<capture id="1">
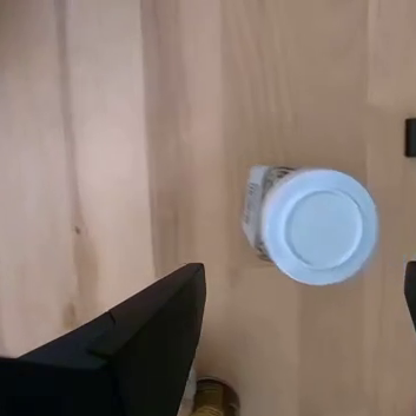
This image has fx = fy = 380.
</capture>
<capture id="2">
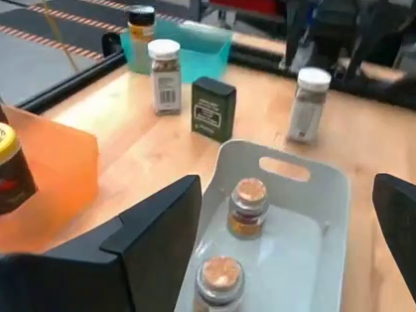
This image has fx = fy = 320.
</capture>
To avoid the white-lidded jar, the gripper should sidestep left.
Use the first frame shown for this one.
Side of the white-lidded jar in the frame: right.
